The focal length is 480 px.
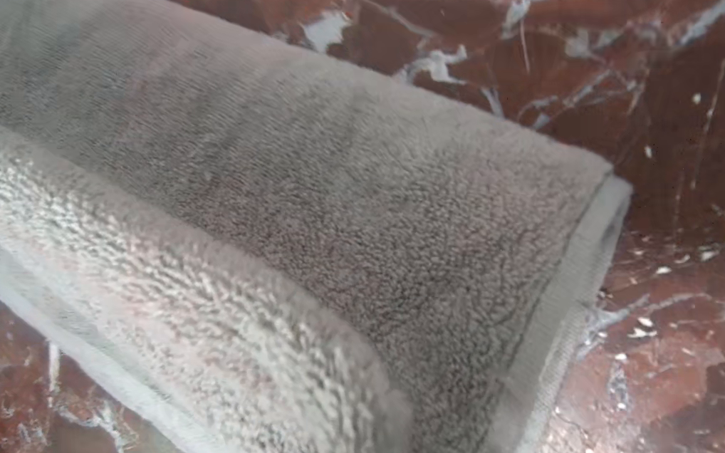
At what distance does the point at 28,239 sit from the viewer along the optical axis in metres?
0.130

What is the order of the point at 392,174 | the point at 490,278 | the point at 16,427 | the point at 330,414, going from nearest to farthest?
the point at 330,414, the point at 490,278, the point at 392,174, the point at 16,427

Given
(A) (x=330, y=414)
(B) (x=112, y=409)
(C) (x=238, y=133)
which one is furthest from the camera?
(B) (x=112, y=409)

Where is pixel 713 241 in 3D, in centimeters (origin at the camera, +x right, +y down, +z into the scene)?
(10.3, 0.4, 14.3)

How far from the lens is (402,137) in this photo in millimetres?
147

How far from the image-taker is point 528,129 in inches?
5.83

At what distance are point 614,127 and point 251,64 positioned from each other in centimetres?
12.8

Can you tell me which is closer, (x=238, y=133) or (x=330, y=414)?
(x=330, y=414)

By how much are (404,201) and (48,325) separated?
10.27 inches

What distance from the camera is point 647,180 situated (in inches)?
5.81

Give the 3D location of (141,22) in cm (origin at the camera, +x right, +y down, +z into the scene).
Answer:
(-9.6, -8.3, 20.1)

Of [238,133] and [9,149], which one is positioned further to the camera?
[238,133]

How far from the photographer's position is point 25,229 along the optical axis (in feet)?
0.424

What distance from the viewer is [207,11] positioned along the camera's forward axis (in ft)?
0.725

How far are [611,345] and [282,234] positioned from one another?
0.111 meters

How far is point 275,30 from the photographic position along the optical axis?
20.4cm

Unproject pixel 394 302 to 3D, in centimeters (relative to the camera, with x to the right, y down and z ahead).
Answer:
(0.8, 1.7, 12.4)

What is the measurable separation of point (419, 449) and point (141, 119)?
14.6 centimetres

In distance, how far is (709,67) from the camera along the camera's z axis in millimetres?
136

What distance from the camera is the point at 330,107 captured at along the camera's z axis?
15.9 centimetres

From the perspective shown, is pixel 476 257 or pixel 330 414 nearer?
pixel 330 414

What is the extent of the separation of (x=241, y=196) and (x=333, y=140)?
3.4cm

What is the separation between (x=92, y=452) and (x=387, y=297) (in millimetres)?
273
